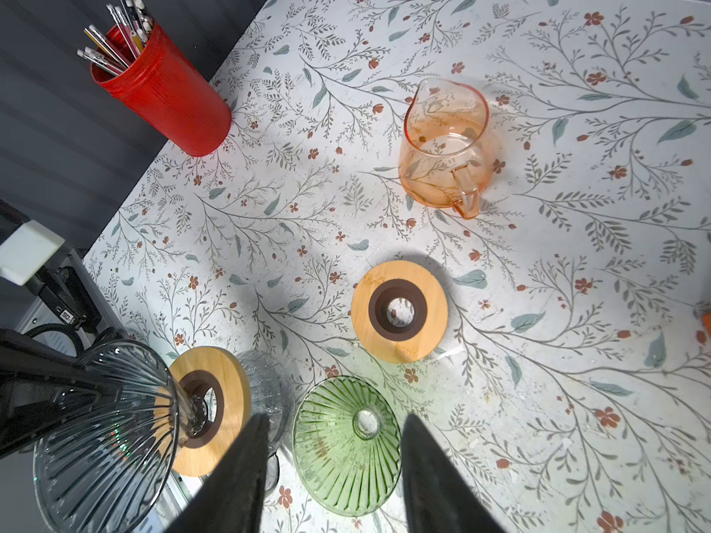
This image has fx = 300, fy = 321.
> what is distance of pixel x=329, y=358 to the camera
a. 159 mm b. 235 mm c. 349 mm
c. 349 mm
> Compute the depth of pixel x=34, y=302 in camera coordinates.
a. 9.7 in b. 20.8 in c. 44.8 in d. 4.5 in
b. 20.8 in
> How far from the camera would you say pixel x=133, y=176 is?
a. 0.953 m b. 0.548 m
b. 0.548 m
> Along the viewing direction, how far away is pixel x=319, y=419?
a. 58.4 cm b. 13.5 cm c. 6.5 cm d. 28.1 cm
d. 28.1 cm
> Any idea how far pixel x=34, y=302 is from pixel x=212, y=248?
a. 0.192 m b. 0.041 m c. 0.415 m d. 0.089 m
c. 0.415 m
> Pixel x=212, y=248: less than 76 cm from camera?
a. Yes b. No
a. Yes
